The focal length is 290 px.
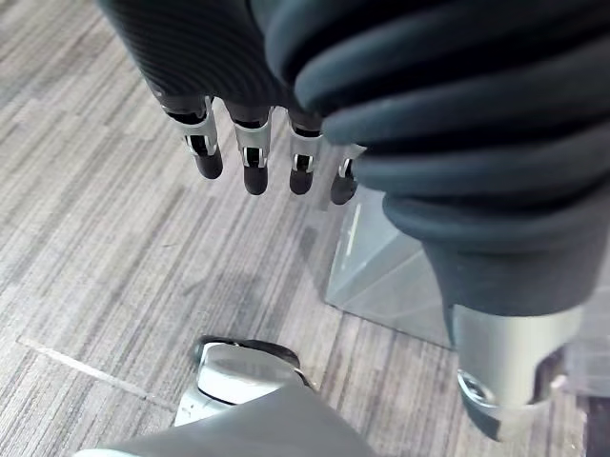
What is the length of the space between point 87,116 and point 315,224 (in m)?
0.574

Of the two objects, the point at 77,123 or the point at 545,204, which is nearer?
the point at 545,204

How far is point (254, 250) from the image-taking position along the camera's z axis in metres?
0.571

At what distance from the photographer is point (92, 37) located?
0.736m

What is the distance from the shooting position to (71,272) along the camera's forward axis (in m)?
0.533

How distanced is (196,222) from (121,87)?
16.10 inches

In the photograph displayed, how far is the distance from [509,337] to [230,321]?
1.664 feet

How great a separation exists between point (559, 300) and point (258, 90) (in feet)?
0.283

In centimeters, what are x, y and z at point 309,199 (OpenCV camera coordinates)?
(-0.7, -8.1, 61.8)

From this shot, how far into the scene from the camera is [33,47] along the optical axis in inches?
28.01

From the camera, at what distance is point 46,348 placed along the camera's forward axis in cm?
48.5

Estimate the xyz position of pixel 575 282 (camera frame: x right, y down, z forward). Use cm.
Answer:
(5.7, 1.0, 6.3)

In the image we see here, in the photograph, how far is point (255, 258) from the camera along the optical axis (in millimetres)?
566

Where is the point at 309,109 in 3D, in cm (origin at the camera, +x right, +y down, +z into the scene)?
(-0.1, -2.5, 5.7)

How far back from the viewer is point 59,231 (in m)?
0.558

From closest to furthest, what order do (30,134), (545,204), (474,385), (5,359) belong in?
1. (545,204)
2. (474,385)
3. (5,359)
4. (30,134)

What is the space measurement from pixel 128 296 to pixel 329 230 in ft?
1.296

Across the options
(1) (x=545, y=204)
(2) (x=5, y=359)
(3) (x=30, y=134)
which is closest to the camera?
(1) (x=545, y=204)

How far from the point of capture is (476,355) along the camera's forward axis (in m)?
0.082

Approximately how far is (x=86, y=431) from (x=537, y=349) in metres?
0.624

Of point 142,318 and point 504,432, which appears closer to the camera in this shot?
point 504,432

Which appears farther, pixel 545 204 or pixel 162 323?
pixel 162 323

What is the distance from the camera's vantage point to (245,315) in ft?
1.731
